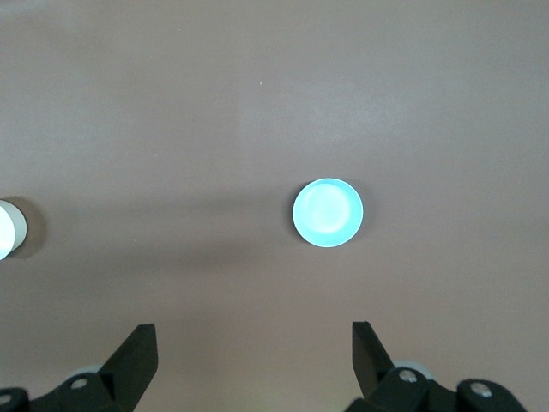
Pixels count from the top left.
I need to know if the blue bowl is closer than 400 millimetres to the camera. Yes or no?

No.

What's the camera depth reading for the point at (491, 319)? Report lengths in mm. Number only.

641

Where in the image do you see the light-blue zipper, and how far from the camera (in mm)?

Not in frame.

